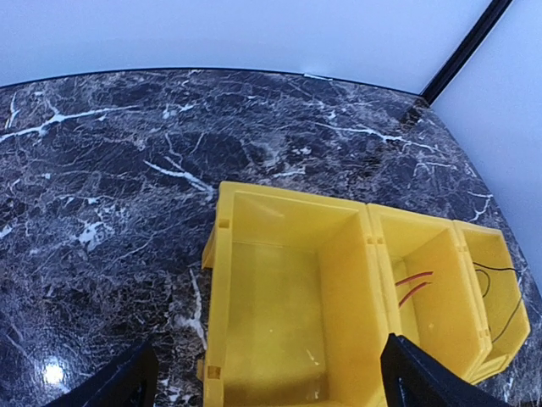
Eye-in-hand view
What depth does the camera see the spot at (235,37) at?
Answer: About 40.0 cm.
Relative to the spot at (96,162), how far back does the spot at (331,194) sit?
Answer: About 7.4 cm.
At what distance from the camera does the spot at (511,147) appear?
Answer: About 49.5 cm.
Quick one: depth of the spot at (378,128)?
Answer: About 45.3 cm.
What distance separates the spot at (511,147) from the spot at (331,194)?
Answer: About 53.8 cm.
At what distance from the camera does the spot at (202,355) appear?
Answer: About 20.2 cm.
